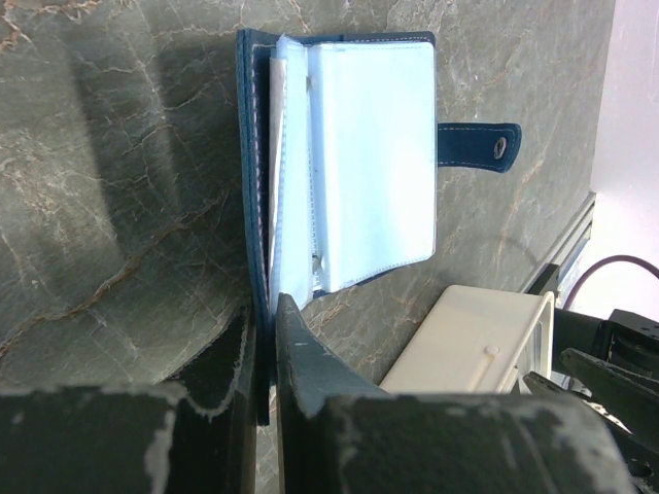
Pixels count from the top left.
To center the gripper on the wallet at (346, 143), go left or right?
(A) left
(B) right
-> (B)
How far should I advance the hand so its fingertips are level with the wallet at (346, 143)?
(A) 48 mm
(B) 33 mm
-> (A)
